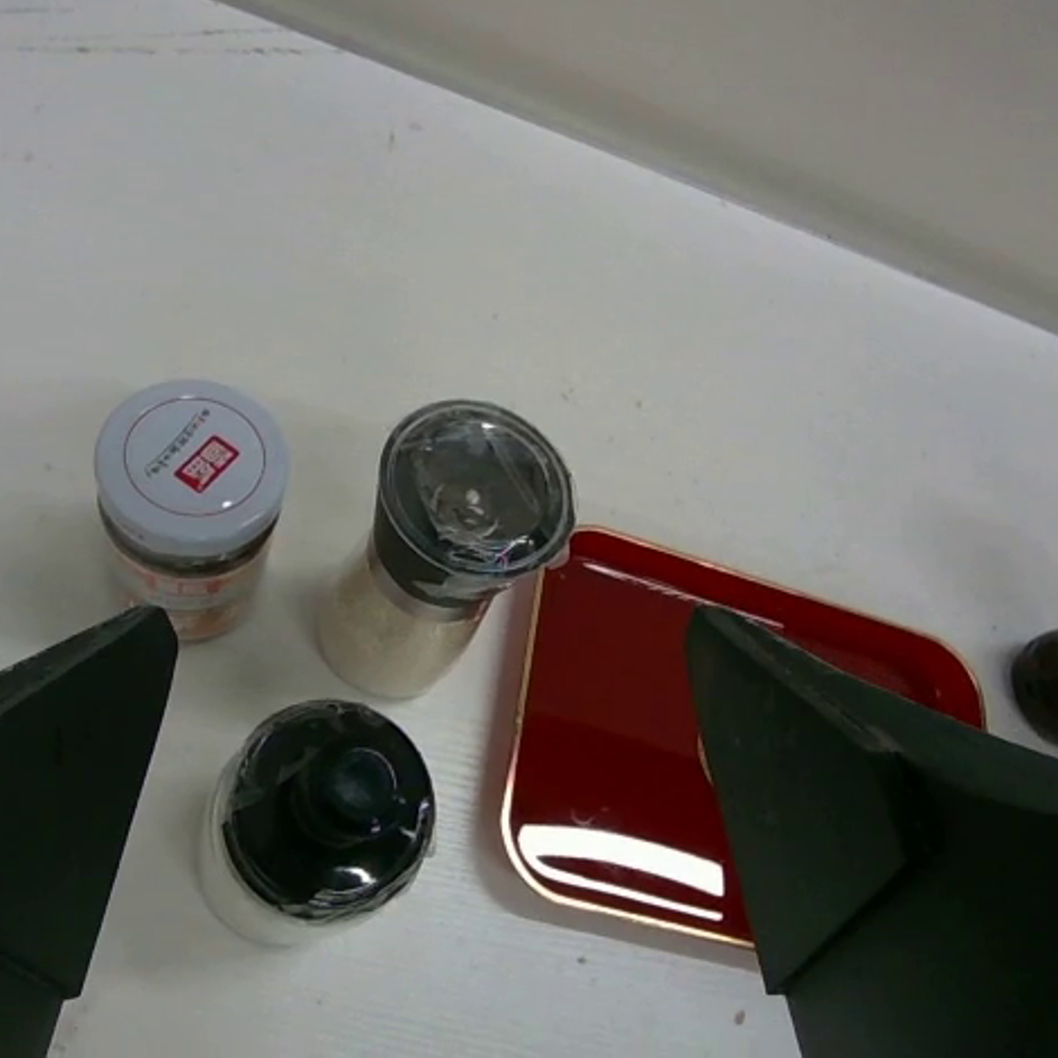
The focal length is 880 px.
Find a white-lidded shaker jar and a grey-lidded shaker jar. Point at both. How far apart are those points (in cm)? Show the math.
White-lidded shaker jar: at (192, 462), depth ~ 28.3 cm
Grey-lidded shaker jar: at (473, 489), depth ~ 26.5 cm
Difference across the image ~ 9.1 cm
Depth difference = 28.3 - 26.5 = 1.8 cm
Straight-line distance = sqrt(difference across the image**2 + depth difference**2) = sqrt(9.1**2 + 1.8**2) = 9.3 cm
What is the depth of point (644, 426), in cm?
47.5
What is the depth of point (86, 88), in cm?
46.8
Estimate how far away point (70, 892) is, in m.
0.113
